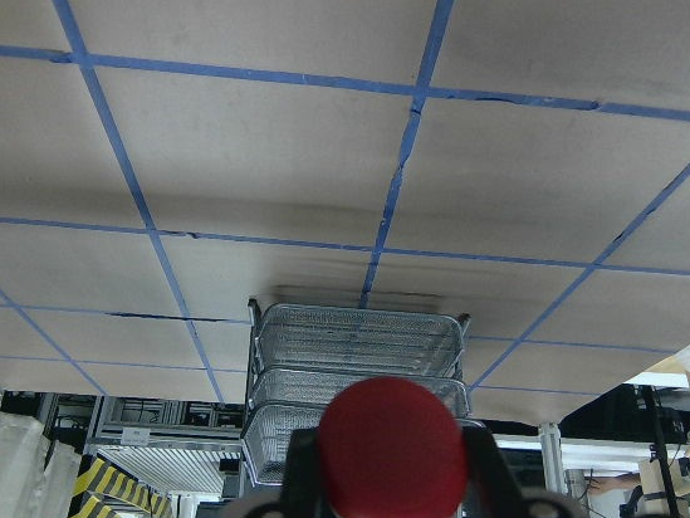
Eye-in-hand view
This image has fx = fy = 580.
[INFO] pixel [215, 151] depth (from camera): 488 mm
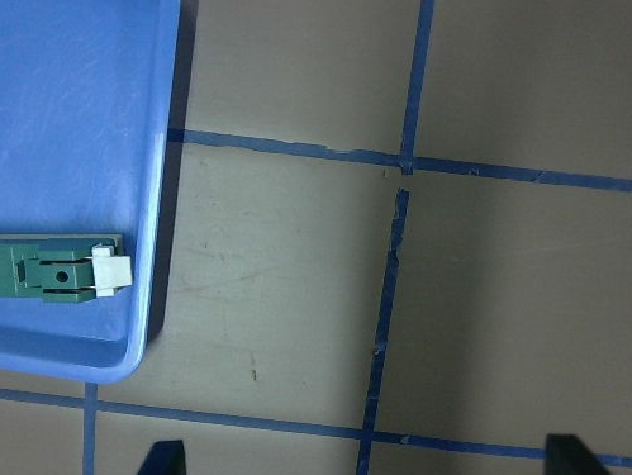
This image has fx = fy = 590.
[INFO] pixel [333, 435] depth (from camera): 505 mm
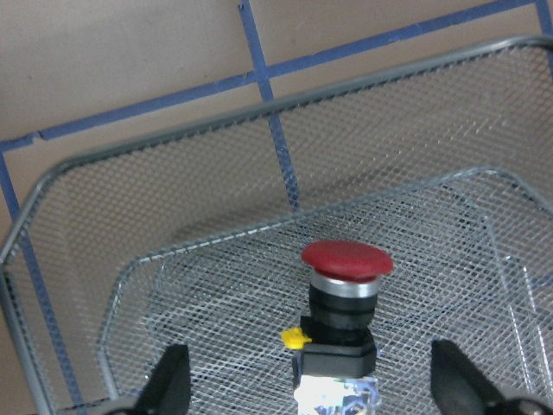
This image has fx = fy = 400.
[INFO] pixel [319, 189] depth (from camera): 358 mm
